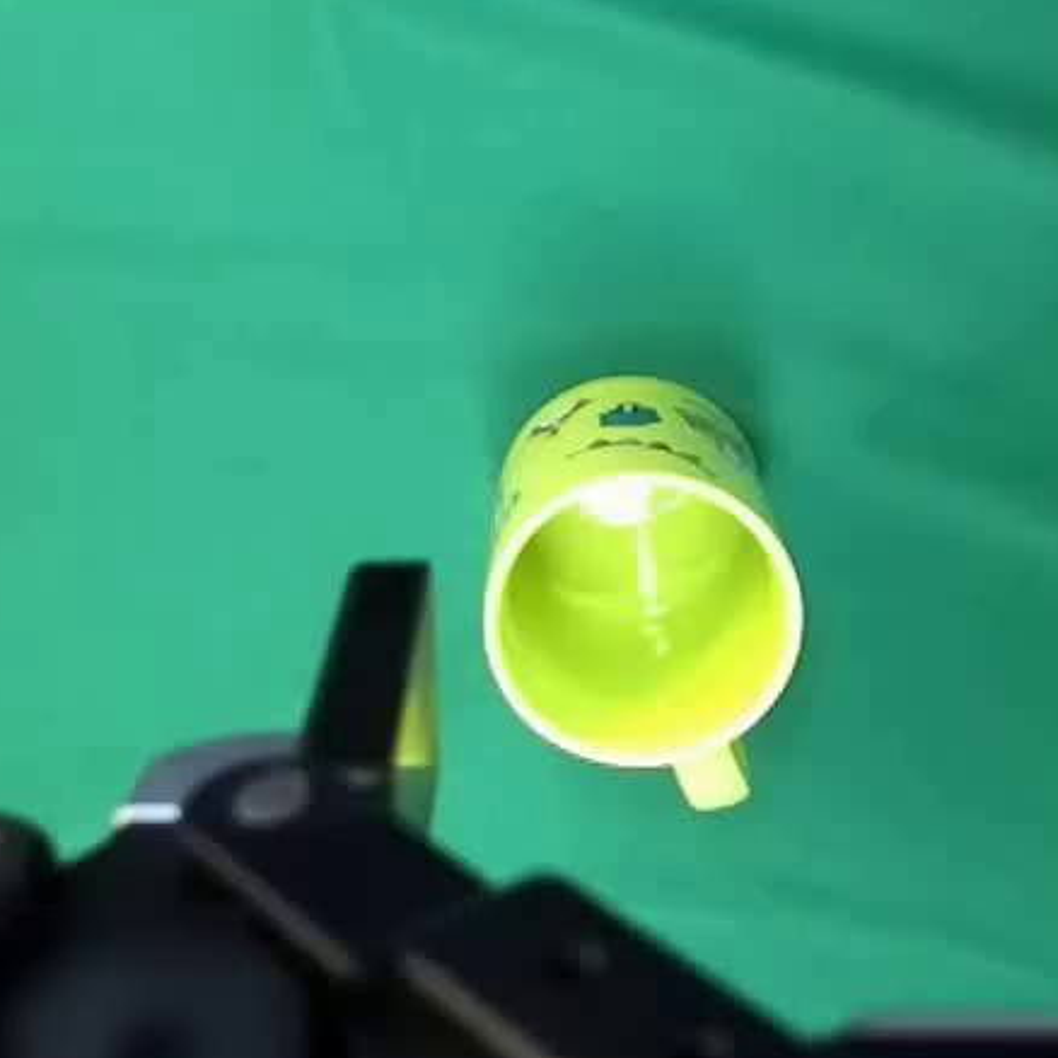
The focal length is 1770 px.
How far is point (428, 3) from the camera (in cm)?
51.6
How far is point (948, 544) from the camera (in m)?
0.57
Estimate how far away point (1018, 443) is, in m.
0.56
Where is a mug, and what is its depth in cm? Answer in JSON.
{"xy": [641, 609], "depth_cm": 55.6}
